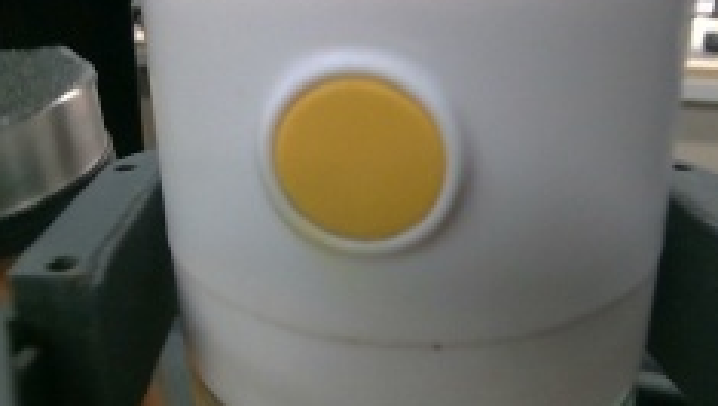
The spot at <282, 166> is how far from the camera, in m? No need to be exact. 0.07m
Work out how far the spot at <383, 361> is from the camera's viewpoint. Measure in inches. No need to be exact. 3in
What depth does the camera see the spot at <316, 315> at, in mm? 73mm
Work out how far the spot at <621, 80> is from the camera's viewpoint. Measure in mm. 65mm
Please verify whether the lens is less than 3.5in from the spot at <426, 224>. yes
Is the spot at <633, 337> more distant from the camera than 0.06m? yes
